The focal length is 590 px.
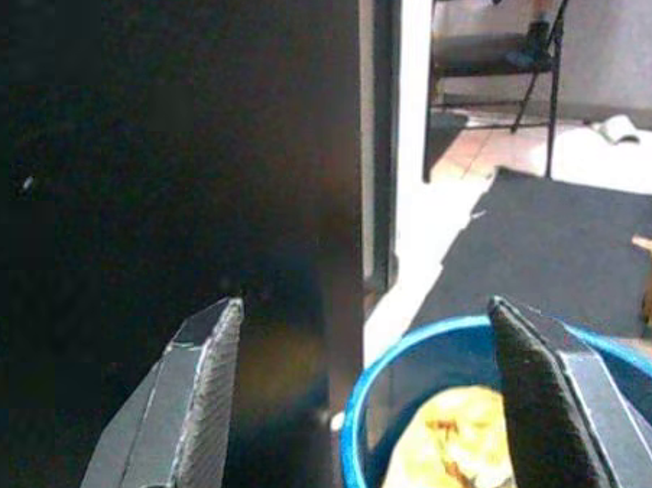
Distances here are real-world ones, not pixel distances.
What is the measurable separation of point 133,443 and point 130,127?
0.19 metres

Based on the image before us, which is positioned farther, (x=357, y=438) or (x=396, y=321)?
(x=396, y=321)

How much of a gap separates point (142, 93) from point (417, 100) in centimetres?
120.5

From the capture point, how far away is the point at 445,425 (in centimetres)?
59.4

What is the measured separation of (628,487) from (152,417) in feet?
0.19

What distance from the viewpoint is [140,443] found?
73mm

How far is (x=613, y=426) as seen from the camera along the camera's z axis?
0.252 ft

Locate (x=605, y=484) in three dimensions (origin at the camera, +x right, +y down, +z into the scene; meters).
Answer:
(0.033, 0.029, 0.071)

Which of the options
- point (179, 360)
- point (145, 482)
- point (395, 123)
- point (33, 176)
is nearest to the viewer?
point (145, 482)

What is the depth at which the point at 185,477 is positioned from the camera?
70 millimetres

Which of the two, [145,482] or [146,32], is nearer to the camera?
[145,482]

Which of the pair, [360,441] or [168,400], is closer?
[168,400]

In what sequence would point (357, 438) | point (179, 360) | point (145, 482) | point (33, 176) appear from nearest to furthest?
point (145, 482) < point (179, 360) < point (33, 176) < point (357, 438)

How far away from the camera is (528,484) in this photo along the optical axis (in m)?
0.09

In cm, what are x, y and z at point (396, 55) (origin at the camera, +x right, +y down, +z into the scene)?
(14.1, -37.9, 119.6)

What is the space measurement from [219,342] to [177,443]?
0.02 metres

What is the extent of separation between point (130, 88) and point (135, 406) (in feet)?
0.60

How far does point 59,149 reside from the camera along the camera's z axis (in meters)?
0.20

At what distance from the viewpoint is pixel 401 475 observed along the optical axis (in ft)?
1.88

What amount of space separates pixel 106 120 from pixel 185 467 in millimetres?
186

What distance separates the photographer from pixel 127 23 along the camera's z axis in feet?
0.75

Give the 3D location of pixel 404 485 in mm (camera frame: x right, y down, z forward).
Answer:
(74, 233, 568)

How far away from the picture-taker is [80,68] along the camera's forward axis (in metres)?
0.21
